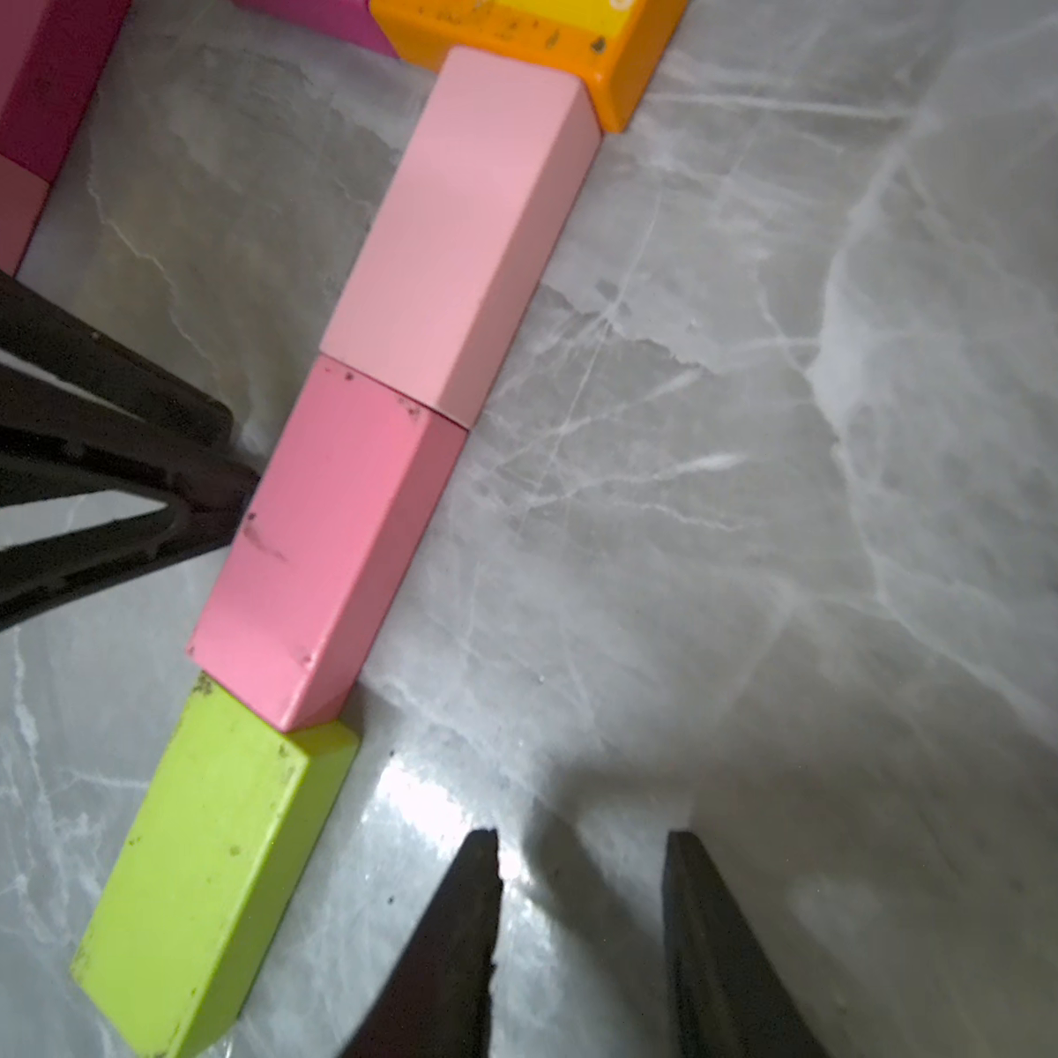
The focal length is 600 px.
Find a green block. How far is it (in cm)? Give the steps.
Position in the image: (217, 861)
Edge pixels: (127, 837), (286, 909)
Span in the image = sqrt((286 - 127)**2 + (909 - 837)**2) = 175 px
Physical span ~ 3.2 cm
Distance from the camera = focal length * physical span / span in the image = 600 * 3.2 / 175 = 11.0 cm
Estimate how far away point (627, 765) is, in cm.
10.3
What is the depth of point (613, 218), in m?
0.12
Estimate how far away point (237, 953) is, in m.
0.11
